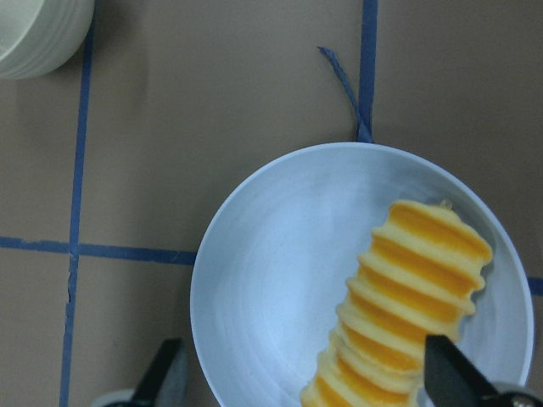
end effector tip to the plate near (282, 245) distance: 11.7 cm
